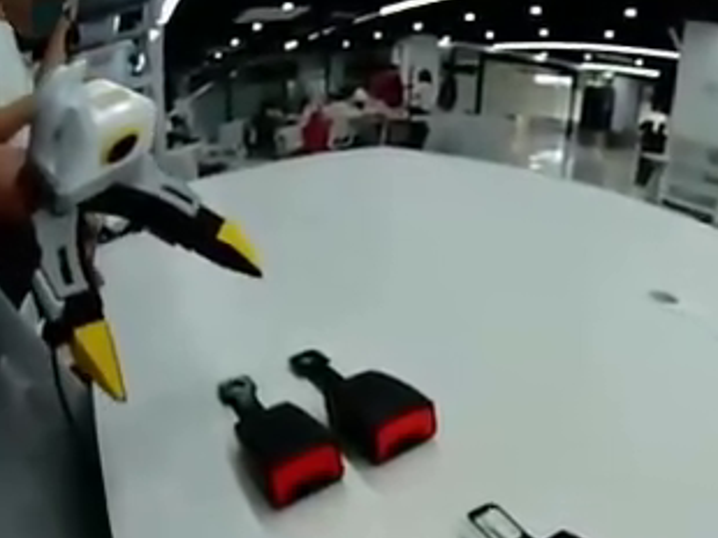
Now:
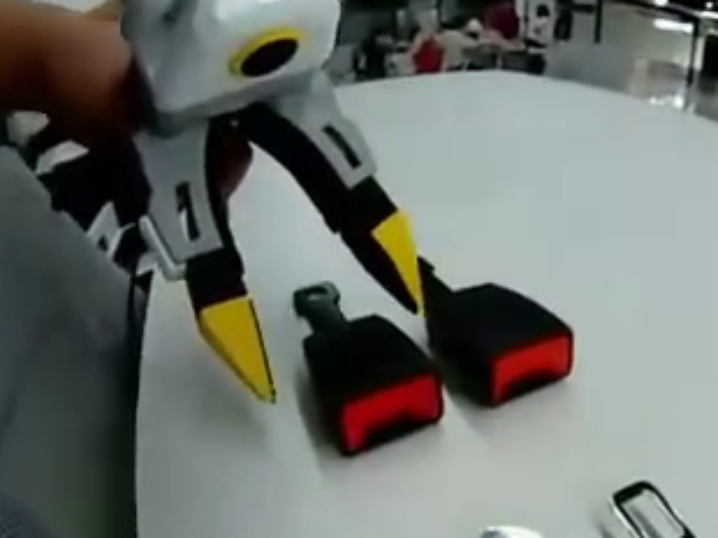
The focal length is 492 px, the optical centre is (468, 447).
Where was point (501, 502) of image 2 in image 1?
[390, 528]
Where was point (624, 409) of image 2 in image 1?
[477, 455]
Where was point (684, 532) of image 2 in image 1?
[521, 533]
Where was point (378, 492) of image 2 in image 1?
[302, 531]
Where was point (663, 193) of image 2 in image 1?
[521, 267]
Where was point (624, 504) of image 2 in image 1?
[476, 519]
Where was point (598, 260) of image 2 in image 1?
[459, 338]
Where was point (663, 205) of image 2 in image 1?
[519, 279]
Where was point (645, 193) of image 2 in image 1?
[504, 269]
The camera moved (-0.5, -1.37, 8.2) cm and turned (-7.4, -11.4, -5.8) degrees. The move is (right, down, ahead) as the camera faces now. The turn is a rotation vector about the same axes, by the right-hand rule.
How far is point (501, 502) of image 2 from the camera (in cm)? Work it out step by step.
Match in image 1: (390, 528)
Lens distortion: small
Corrected for the turn = (390, 528) rotated by (7.4, 11.4, 5.8) degrees = (484, 460)
Disparity in y = 460 - 502 = -42 px
Pixels from centre = 460 - 447 = 13 px
Depth = (focal length · move down - pixels from centre · move ahead) / disparity = (492 · (-1.37) - 13 · 8.2) / (-42) = (-674.04 - 106.6) / (-42) = -780.64 / (-42) = 18.6 cm
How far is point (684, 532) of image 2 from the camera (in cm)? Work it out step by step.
Match in image 1: (521, 533)
Lens distortion: too large to triangulate
Estimated depth ≈ 17.2 cm
